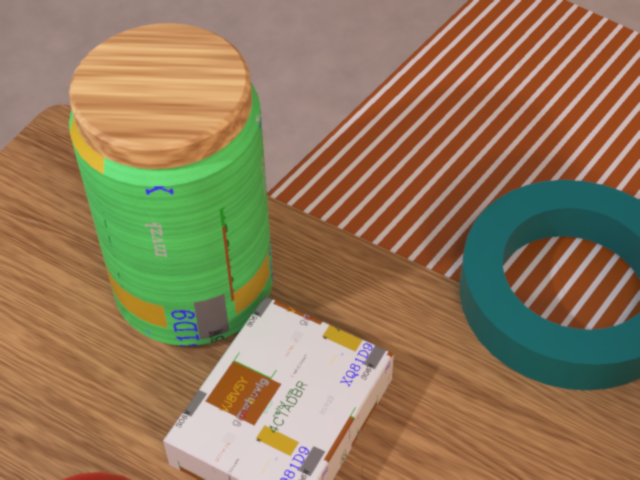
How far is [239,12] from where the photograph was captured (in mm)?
2049

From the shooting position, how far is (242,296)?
54.3 cm

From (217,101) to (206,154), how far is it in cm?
2.3

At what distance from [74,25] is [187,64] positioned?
163.4cm

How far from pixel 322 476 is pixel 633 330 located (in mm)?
167

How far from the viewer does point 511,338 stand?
21.07 inches

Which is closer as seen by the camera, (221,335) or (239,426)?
(239,426)

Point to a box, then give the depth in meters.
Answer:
(280, 401), 0.514 meters

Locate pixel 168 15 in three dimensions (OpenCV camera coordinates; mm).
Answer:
(-277, -411, 2046)

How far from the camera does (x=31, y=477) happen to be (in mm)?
519

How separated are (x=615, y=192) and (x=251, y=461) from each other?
0.24 m

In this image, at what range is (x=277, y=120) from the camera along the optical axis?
6.163 feet

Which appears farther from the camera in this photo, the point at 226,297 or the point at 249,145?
the point at 226,297

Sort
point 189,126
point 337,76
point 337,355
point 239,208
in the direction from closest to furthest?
point 189,126 < point 239,208 < point 337,355 < point 337,76

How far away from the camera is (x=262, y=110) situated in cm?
189.4

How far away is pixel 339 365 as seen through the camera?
525mm

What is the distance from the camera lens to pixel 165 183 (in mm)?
461

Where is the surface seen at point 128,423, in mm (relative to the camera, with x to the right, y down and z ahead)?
(-92, 88, 536)
